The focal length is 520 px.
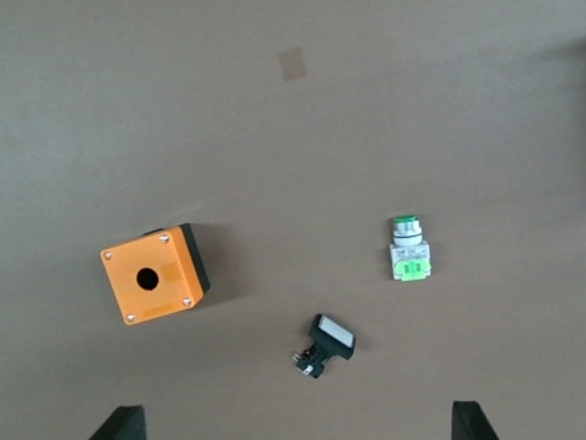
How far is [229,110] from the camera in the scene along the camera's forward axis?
0.53 metres

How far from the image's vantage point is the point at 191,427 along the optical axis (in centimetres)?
59.1

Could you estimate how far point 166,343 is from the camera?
578 millimetres

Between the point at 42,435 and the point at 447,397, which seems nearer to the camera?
the point at 447,397

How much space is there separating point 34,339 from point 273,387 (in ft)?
0.88

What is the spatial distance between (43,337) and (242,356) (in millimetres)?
221

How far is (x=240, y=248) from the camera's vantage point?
0.55 metres

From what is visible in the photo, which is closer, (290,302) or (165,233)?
(165,233)

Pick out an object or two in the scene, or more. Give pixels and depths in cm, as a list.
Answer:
- green-capped button (407, 252): 51.2 cm
- small black-and-white switch (327, 344): 52.4 cm

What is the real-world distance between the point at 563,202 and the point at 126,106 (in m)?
0.46

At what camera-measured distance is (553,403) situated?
54.8cm

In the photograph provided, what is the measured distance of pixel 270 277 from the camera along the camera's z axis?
0.56 m

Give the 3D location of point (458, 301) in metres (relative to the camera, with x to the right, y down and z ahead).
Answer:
(0.176, 0.087, 0.541)

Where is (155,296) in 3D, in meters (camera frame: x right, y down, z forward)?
(-0.129, 0.073, 0.504)

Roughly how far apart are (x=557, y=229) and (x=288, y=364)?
1.054 feet

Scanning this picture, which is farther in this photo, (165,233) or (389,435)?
(389,435)

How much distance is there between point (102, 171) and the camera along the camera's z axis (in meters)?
0.56

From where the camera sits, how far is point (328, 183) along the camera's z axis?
53.5 centimetres
